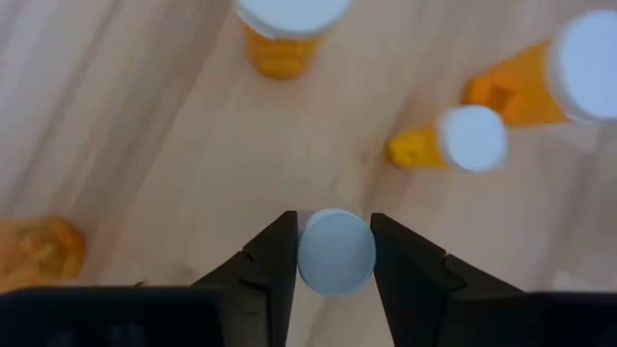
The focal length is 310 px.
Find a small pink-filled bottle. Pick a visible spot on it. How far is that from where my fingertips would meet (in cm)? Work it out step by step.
Where the fingertips would meet: at (339, 230), depth ≈ 11.0 cm
Small pink-filled bottle: at (336, 253), depth ≈ 10.1 cm
Ahead = object depth − fingertip depth = 10.1 − 11.0 = -0.9 cm
Right of the fingertips ≈ -0.2 cm
Down from the fingertips ≈ 0.6 cm
Total distance = √(ahead² + right² + down²) = √((-0.9)² + (-0.2)² + 0.6²) = 1.1 cm
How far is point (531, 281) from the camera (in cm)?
20.0
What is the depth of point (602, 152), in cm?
20.8
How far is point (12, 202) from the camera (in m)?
0.15
